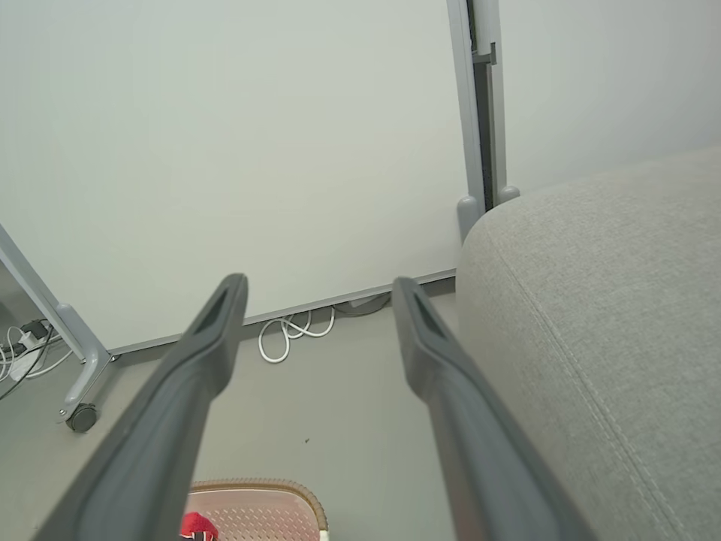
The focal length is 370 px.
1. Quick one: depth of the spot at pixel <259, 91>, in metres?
0.601 m
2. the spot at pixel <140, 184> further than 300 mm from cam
Yes
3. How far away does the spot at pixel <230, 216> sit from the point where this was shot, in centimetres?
71.6 cm
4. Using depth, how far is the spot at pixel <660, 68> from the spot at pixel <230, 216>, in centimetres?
80.7 cm
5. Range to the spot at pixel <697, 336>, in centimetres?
23.4 cm
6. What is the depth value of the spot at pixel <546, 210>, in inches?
16.3 in
